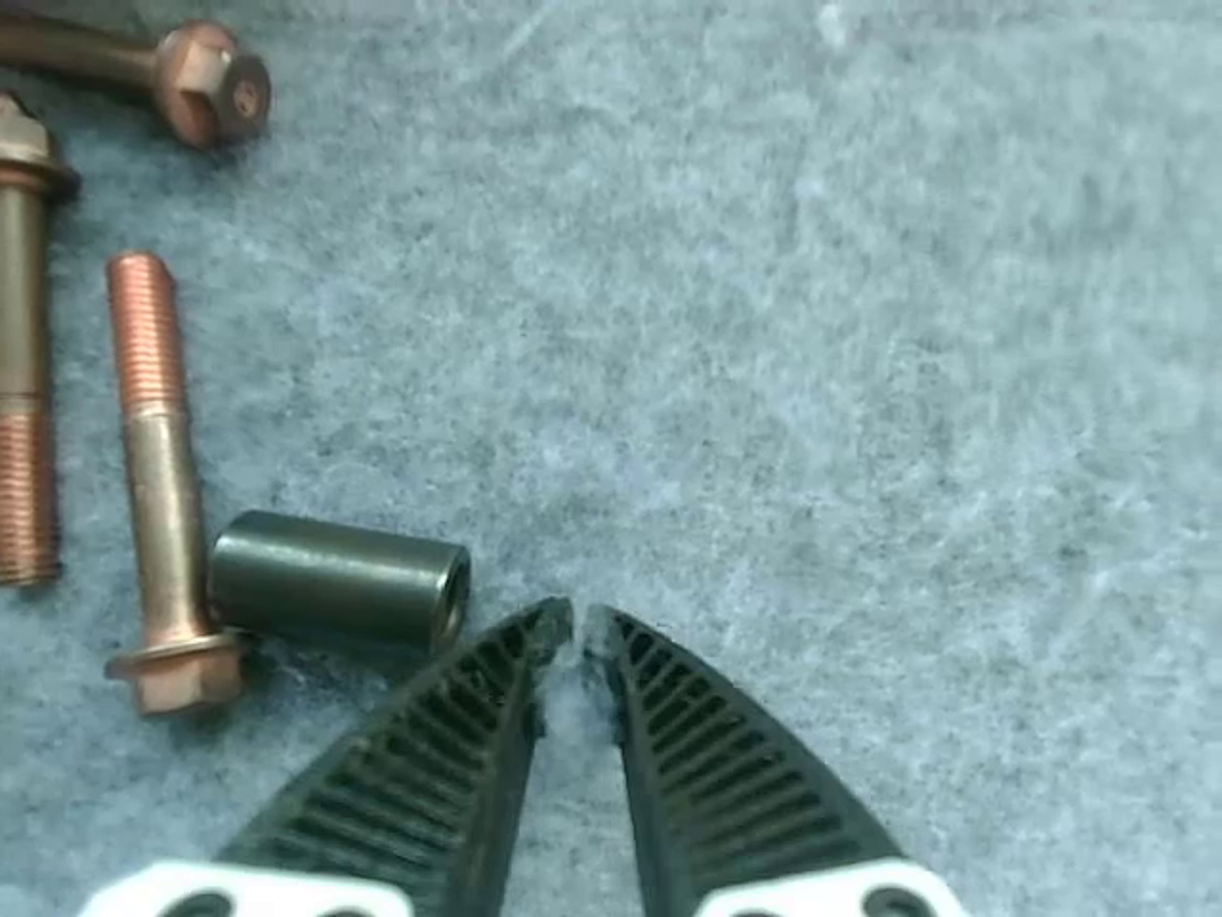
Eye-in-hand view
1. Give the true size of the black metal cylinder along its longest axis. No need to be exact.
Probably 4 centimetres.
